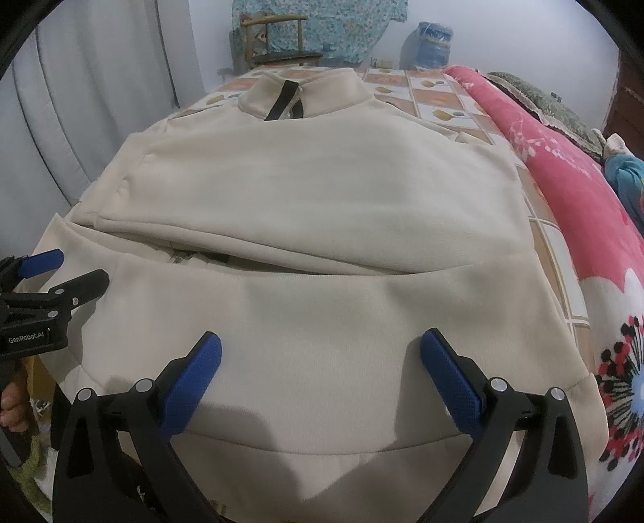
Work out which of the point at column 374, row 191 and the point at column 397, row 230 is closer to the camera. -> point at column 397, row 230
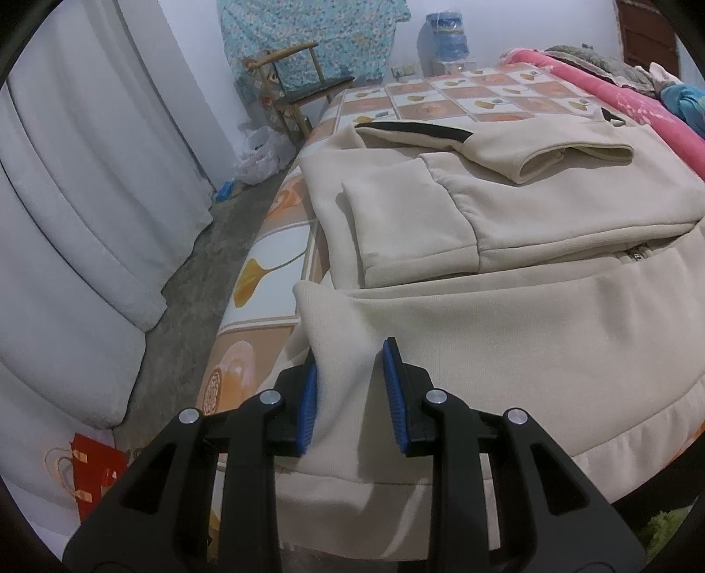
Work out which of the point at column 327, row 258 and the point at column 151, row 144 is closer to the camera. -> point at column 327, row 258
